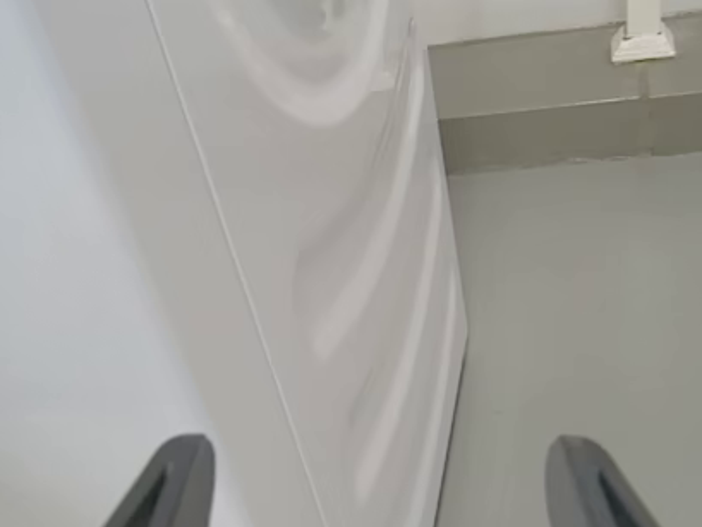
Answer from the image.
Between point column 263, row 526 and point column 86, row 6, the nearer to the camera turns out to be point column 86, row 6.
Comparing how far point column 38, row 299 and point column 440, row 347 are from the camera, the nearer is point column 38, row 299.
Comparing point column 553, row 155 with point column 304, row 292, the object at greater depth is point column 553, row 155.
The distance from the camera to point column 285, row 50 is 34 cm.
A straight line from point column 553, row 155 to point column 263, row 526 would be 76 cm long.
The 3D distance between point column 38, row 299 and point column 440, row 347 comes to 42 cm.
